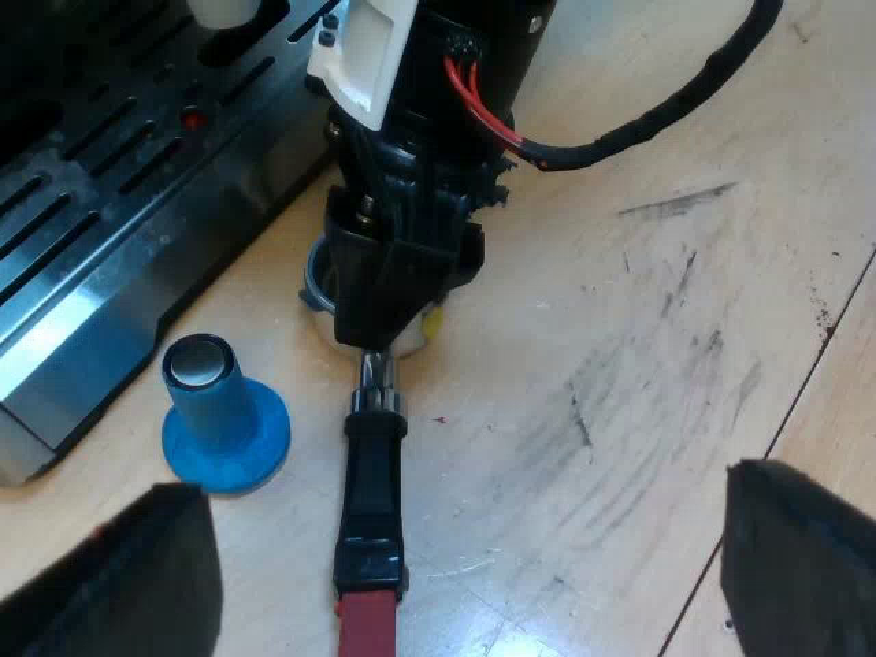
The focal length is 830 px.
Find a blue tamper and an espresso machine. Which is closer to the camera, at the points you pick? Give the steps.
Blue tamper: pixel (221, 411), depth ≈ 29.8 cm
Espresso machine: pixel (108, 204), depth ≈ 33.4 cm
Comparison: 29.8 < 33.4
Answer: blue tamper
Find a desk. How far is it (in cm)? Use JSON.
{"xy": [657, 274], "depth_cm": 40.4}
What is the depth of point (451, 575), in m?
0.326
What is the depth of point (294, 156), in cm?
38.2
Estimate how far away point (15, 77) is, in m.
0.363
